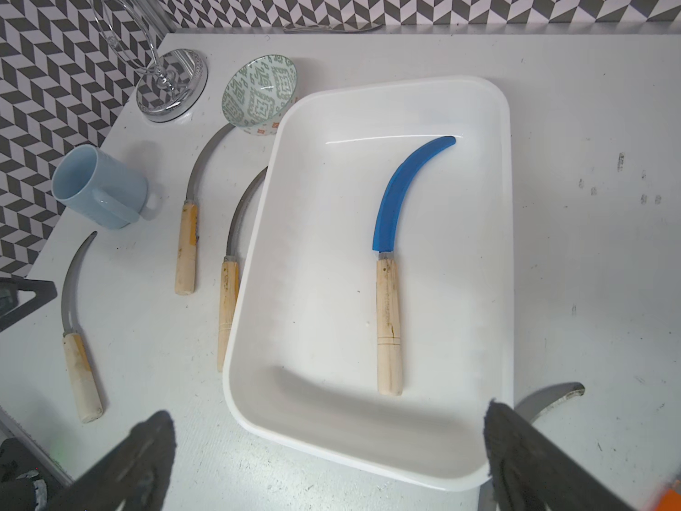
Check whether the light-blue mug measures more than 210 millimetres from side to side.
No
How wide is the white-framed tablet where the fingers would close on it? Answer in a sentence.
I can't tell, because I don't see any white-framed tablet.
